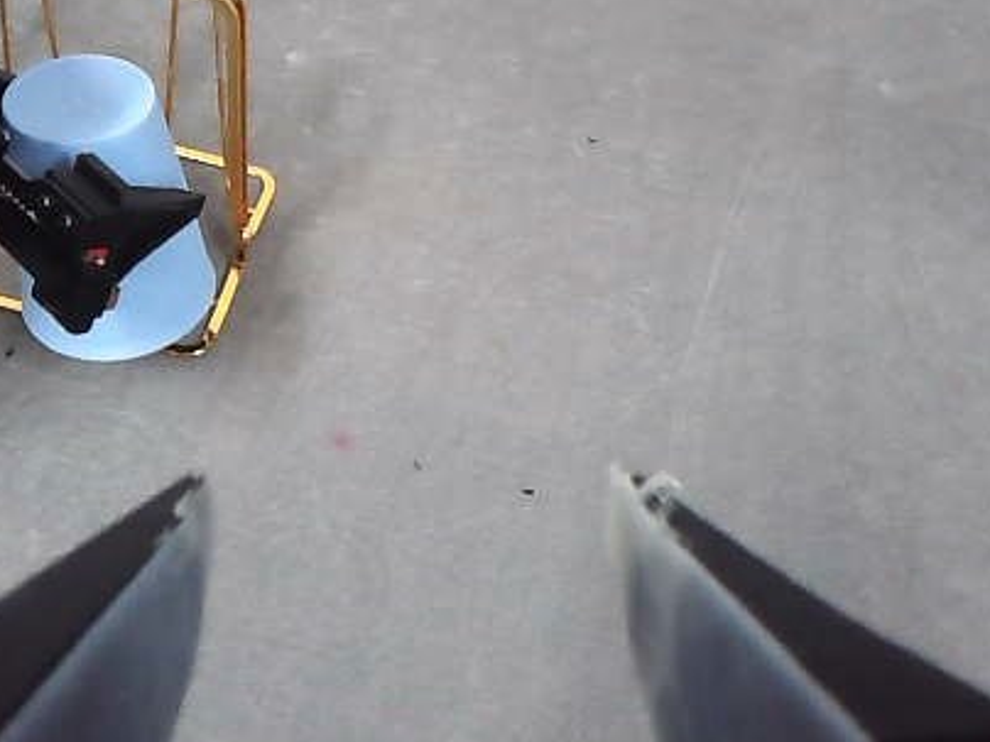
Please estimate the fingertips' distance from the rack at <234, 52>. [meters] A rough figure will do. approx 0.34 m
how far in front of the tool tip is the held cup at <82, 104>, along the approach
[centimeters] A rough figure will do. Close to 25 cm.
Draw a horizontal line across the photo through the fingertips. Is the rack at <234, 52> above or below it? In the photo, the rack at <234, 52> is above the fingertips.
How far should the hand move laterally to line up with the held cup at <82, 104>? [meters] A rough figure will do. 0.12 m left, approximately.
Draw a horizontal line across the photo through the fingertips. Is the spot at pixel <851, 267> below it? No.
